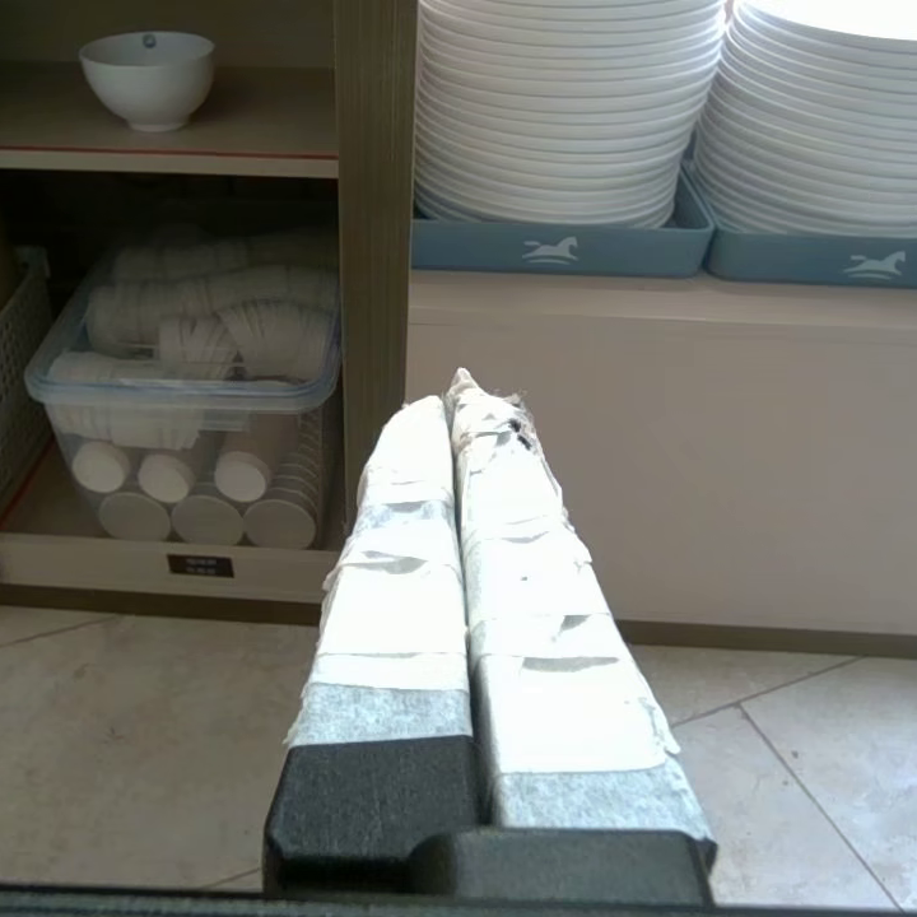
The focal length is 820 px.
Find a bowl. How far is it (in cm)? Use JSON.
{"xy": [150, 68], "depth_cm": 68.2}
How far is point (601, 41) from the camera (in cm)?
59.8
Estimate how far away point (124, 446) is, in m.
0.839
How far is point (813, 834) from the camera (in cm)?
76.5
